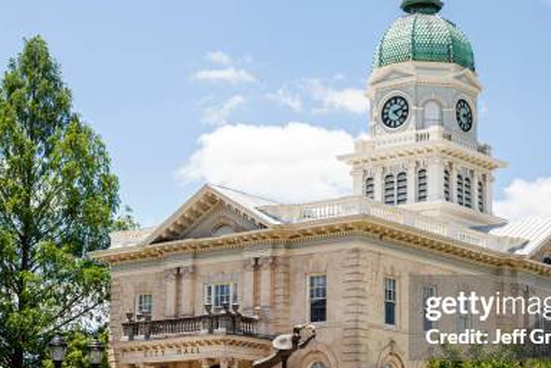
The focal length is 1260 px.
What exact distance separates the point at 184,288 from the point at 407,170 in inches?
609

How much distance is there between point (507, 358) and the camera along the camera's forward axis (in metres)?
44.0

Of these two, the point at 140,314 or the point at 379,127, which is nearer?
the point at 140,314

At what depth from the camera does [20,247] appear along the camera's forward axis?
5865 centimetres

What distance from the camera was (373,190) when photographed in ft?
218

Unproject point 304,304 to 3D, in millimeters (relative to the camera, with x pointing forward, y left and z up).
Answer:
(51471, -1175, -4915)

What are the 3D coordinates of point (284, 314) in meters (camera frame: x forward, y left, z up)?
(51.81, -0.35, -5.36)

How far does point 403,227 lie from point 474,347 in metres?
8.30

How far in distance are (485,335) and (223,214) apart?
13611 millimetres

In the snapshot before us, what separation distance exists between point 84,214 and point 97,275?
310cm

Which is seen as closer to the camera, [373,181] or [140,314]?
[140,314]

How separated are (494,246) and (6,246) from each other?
22179mm

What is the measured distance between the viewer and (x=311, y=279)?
51.7 metres

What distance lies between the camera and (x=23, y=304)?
2244 inches

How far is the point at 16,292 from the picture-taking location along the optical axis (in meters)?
57.5

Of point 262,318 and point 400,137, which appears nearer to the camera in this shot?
point 262,318

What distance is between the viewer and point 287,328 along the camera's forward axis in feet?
170

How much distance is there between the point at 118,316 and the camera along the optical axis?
191 feet

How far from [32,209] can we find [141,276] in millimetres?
6095

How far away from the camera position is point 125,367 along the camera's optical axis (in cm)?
5422

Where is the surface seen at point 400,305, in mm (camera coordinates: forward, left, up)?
(52264, -5212, -5064)
